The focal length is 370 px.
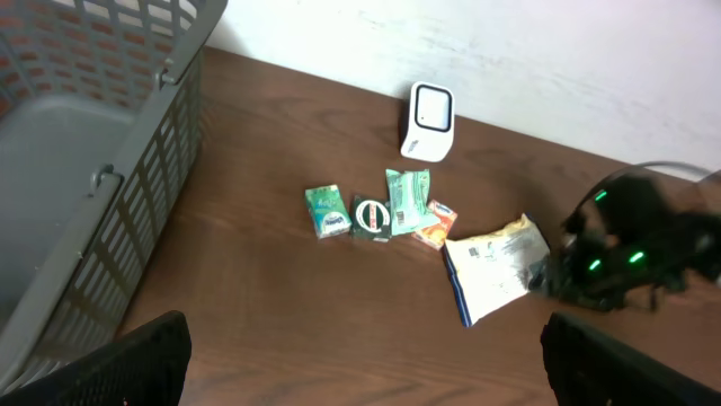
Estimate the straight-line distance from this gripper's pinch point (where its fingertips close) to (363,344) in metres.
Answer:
0.439

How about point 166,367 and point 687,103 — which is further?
point 687,103

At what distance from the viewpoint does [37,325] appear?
0.631 feet

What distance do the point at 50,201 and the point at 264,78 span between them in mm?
380

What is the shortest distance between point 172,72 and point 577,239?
0.538 meters

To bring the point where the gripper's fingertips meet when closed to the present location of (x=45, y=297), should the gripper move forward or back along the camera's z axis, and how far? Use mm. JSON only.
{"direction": "forward", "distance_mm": 101}

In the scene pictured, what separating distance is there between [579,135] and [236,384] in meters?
0.836

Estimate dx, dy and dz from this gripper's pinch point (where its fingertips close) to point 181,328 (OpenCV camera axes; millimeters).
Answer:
(-47, -1, 1)

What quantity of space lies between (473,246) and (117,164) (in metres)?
0.520

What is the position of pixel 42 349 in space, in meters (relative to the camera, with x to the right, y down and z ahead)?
(-0.209, 0.094, 0.236)

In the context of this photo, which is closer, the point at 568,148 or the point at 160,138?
the point at 160,138

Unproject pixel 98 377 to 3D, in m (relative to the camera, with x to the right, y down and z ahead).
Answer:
(-0.050, 0.033, 0.069)

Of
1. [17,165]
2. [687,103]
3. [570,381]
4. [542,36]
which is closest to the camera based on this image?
[570,381]

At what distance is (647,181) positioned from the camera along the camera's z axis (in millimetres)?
426

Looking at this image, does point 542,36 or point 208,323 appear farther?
point 542,36

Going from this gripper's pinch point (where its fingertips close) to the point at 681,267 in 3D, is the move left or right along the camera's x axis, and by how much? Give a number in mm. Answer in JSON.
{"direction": "right", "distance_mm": 328}

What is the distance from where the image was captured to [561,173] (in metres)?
0.801

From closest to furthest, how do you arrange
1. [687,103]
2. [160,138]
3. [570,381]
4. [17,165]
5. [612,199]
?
[570,381] < [160,138] < [612,199] < [17,165] < [687,103]

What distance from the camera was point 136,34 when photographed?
1.416ft

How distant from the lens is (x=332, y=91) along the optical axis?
70.9cm

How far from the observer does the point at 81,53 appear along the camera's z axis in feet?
1.547

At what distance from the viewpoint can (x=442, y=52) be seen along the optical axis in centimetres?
65.9

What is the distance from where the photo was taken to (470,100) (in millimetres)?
755

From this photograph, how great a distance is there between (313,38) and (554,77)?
0.458m

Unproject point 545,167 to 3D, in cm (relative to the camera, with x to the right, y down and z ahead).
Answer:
(39.8, -7.9, 79.2)

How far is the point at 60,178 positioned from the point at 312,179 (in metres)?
0.344

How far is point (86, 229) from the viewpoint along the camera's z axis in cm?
21.2
